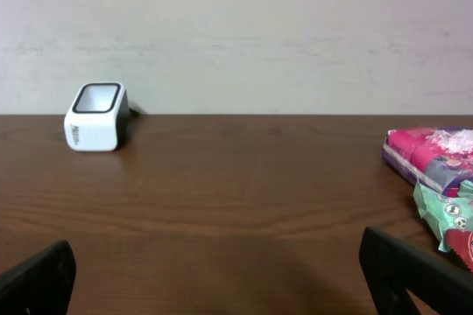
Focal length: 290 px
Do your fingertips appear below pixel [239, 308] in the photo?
no
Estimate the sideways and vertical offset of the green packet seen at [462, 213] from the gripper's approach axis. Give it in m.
right by 0.255 meters, down by 0.100 meters
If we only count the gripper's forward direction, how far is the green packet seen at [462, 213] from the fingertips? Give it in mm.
approximately 166 millimeters
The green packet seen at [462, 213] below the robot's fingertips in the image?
no
